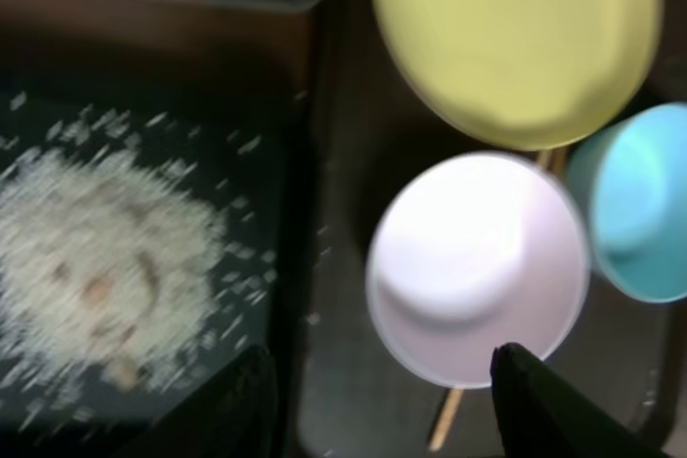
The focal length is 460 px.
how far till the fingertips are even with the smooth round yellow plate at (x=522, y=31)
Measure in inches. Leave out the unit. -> 8.9
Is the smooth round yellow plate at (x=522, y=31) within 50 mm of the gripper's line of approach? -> no
